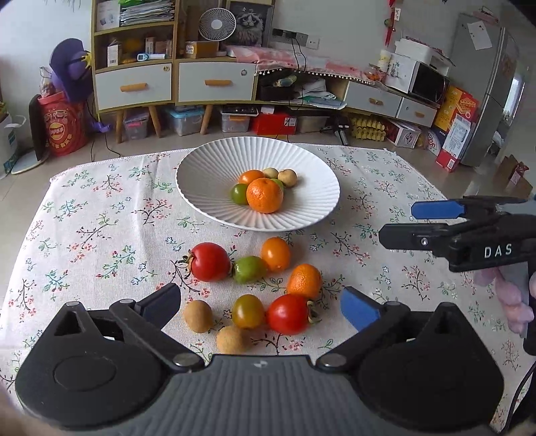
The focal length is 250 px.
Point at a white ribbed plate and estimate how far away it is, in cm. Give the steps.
Location: (207, 173)
Edges: (176, 174), (339, 193)
Size in the image = √((339 - 176)² + (193 - 174)²) = 164 px
Actual size ≈ 20.5 cm
Distance from the camera = focal length × actual size / size in the image = 250 × 20.5 / 164 = 31.2 cm
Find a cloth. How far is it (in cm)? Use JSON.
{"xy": [112, 229], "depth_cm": 26.8}
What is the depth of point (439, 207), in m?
0.179
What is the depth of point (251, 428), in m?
0.036
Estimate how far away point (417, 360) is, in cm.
4.9
